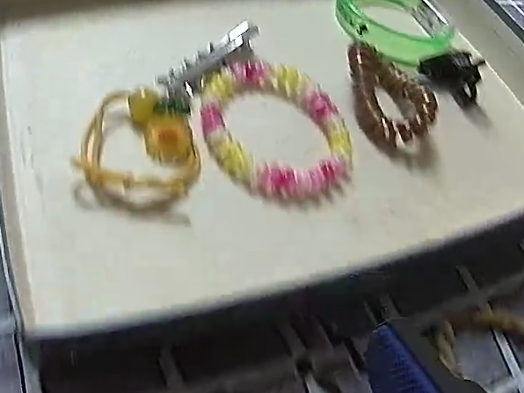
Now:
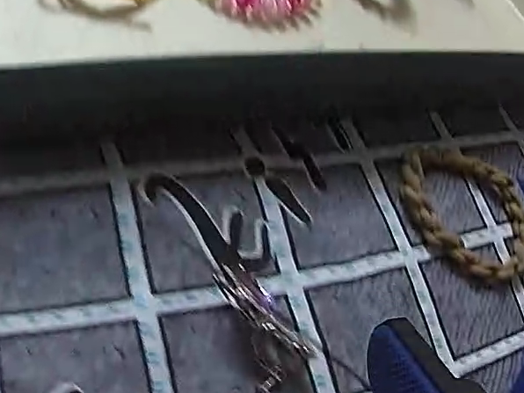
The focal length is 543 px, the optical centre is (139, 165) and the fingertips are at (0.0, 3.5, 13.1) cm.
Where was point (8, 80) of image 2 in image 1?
[75, 339]
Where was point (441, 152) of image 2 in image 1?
[471, 311]
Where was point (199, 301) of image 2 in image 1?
out of view
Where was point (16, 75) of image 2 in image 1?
[83, 337]
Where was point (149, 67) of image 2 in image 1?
[207, 311]
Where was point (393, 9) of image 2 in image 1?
[419, 155]
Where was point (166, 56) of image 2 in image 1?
[222, 297]
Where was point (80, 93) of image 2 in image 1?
[143, 337]
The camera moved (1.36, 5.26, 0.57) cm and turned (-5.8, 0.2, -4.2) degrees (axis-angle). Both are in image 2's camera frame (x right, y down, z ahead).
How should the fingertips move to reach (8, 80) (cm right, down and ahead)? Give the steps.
In image 1: (75, 339)
Lens distortion: small
With the camera's turn undone = (75, 339) rotated by (5.8, -0.2, 4.2) degrees = (65, 275)
Disparity in y = 275 − 80 = 195 px
Pixels from centre = 275 − 165 = 110 px
Depth = (focal length × move down − pixels from centre × move ahead) / disparity = (543 × 5.26 − 110 × 0.57) / 195 = (2856.18 − 62.7) / 195 = 2793.48 / 195 = 14.3 cm
Right of the camera = (x − centre x) × depth / focal length = (8 − 139) × 14.3 / 543 = -3.4 cm
Down from the camera = (y − centre y) × depth / focal length = (80 − 165) × 14.3 / 543 = -2.2 cm
From the fingertips = (right, down, depth) − fingertips = (-3.4, -2.2, 14.3) − (0.0, 3.5, 13.1) = (-3.4, -5.7, 1.2) cm
Between the fingers? no
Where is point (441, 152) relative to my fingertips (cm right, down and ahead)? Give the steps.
In image 1: (471, 311)
Lens distortion: too large to triangulate
Depth by eye ≈ 17.6 cm
Right of the camera ≈ 11.0 cm
Down from the camera ≈ -0.5 cm
From the fingertips = (right, down, depth) − fingertips = (11.0, -0.5, 17.6) − (0.0, 3.5, 13.1) = (11.0, -4.0, 4.5) cm
Between the fingers? no
